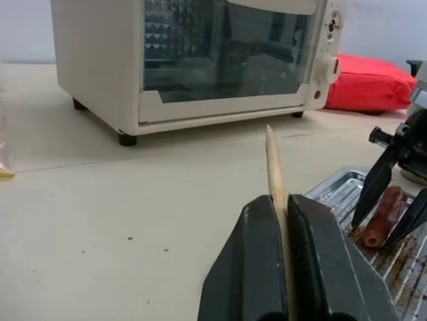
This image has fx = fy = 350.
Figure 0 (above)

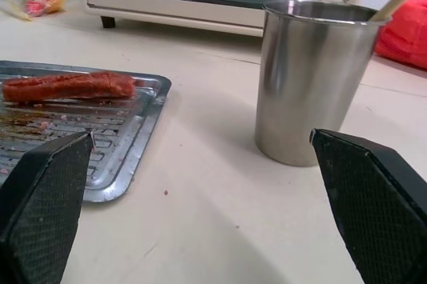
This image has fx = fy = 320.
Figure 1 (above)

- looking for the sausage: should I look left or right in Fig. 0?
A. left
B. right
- B. right
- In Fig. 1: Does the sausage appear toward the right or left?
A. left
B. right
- A. left
